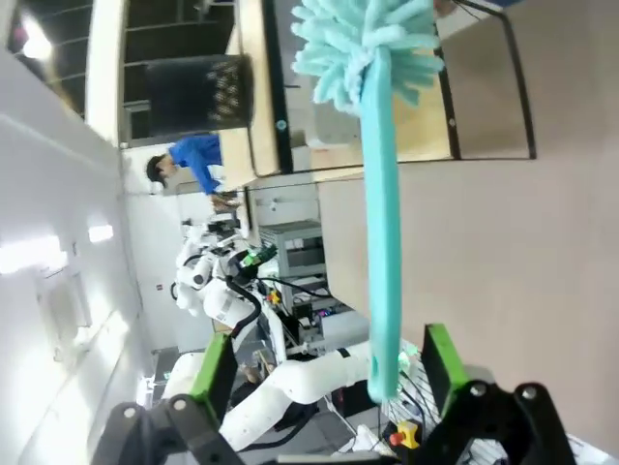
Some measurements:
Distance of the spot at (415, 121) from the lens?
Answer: 36.7 centimeters, roughly.
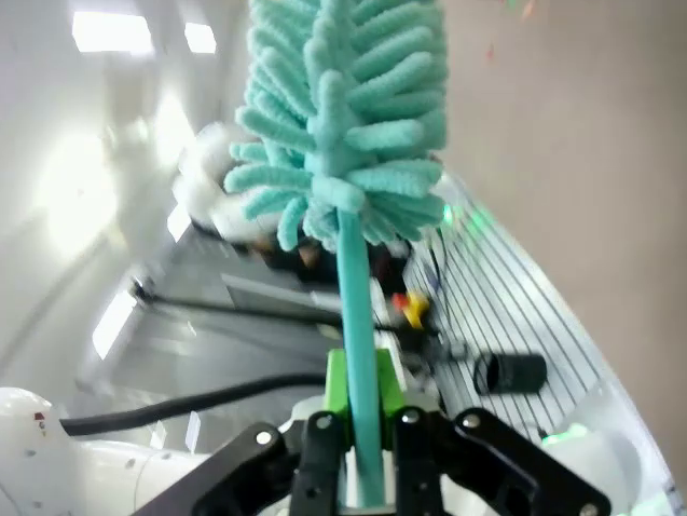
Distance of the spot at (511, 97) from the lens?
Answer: 51.4 centimeters, roughly.
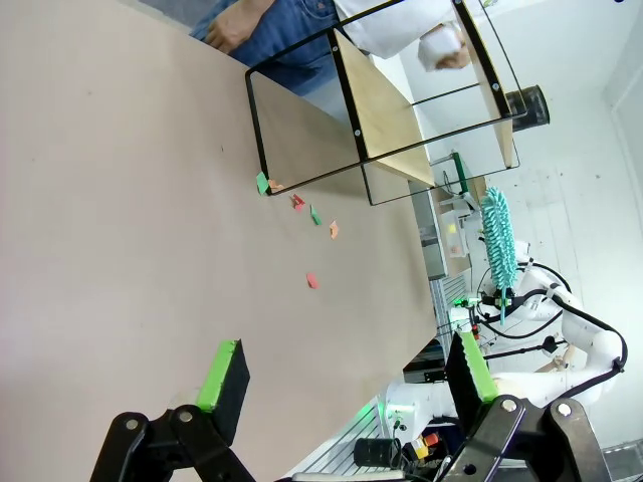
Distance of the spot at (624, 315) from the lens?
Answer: 257.8 centimeters, roughly.
